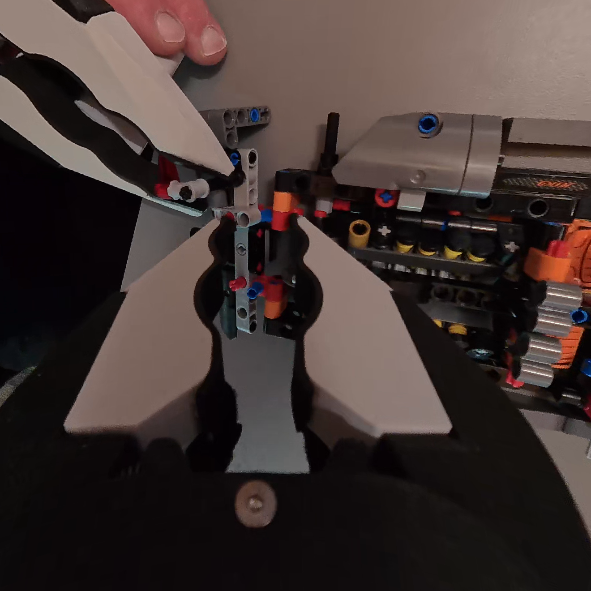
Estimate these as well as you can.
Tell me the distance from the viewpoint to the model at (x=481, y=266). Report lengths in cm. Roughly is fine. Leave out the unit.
13

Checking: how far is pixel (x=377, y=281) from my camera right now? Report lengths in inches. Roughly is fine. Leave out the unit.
4

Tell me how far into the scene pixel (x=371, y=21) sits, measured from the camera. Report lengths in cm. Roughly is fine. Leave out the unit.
13

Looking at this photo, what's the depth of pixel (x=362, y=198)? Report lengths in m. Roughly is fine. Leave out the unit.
0.14

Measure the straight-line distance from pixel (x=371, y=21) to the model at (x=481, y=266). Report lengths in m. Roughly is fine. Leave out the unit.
0.10

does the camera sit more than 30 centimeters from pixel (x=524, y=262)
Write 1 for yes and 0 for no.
0

